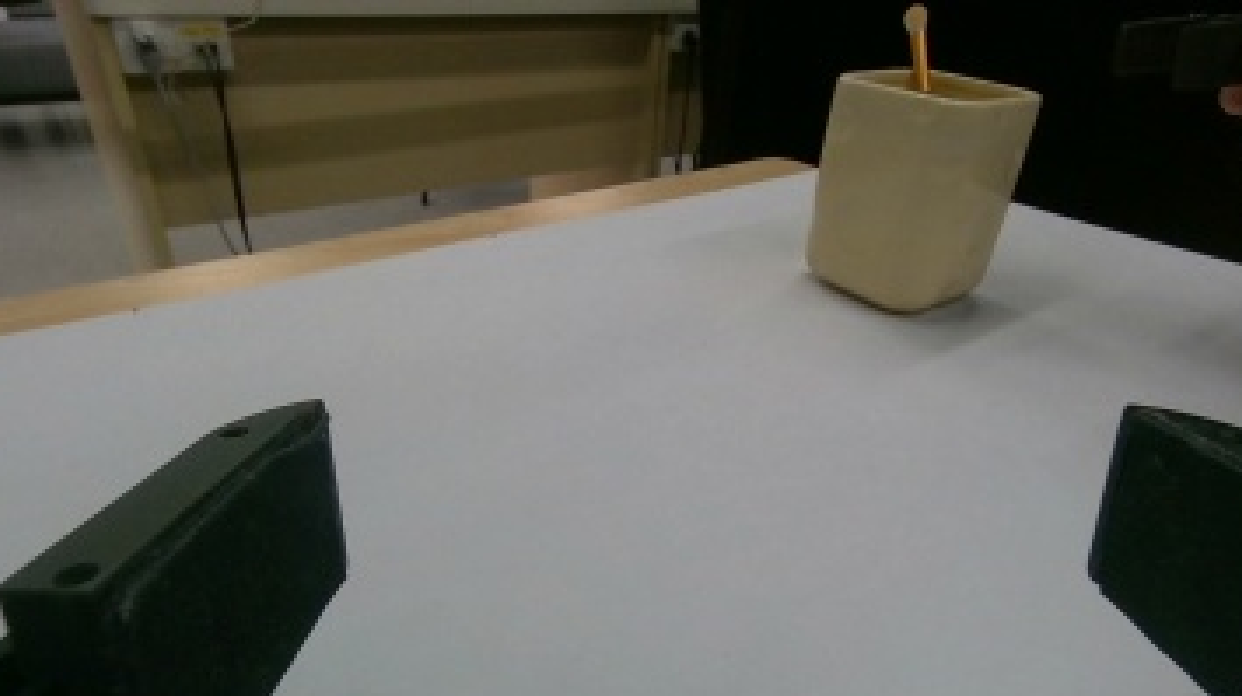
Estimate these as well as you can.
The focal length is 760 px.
Need depth of the cup at <918, 194> from the camera. [millimeters] Return JSON.
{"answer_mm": 374}
Can I get the width of the cup at <918, 194>, in millimeters? Return JSON.
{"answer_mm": 102}
